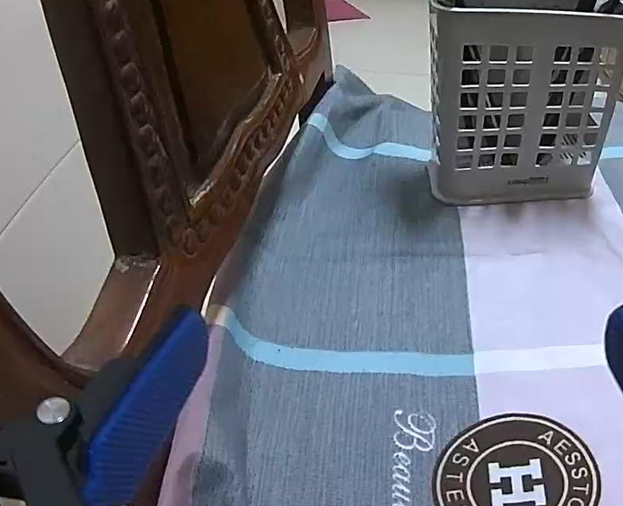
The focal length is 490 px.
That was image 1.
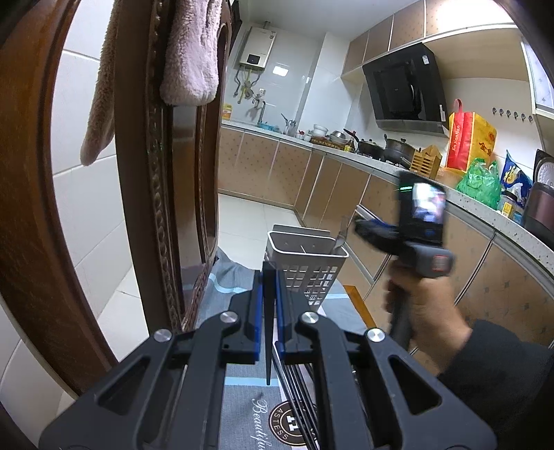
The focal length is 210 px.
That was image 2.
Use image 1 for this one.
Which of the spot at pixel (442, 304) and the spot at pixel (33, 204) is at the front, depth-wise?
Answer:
the spot at pixel (442, 304)
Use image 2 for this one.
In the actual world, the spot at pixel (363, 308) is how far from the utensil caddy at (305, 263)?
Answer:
0.267 m
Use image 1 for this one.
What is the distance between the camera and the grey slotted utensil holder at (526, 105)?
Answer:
0.300 m
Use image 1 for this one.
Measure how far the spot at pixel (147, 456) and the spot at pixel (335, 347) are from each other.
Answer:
0.204 m
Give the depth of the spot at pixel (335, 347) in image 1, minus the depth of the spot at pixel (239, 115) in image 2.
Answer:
-2.156 m
